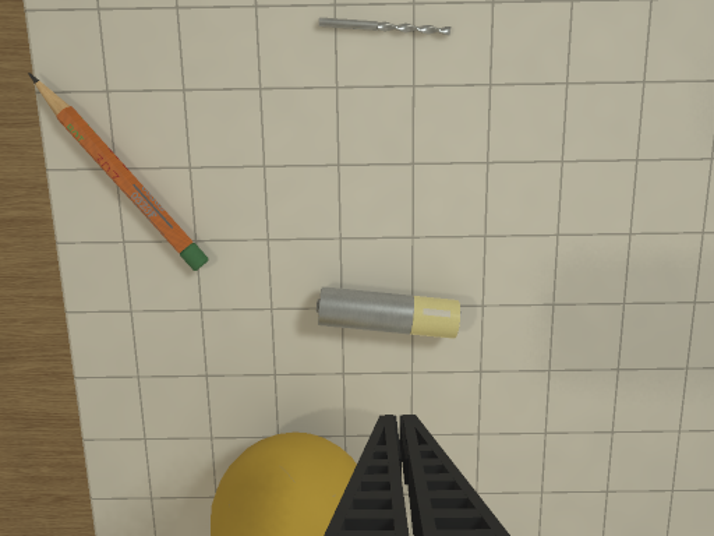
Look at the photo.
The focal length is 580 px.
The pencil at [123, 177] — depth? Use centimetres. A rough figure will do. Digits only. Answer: 26
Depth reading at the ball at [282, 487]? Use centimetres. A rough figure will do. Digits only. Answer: 24
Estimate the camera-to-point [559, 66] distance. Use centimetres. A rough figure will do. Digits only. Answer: 26
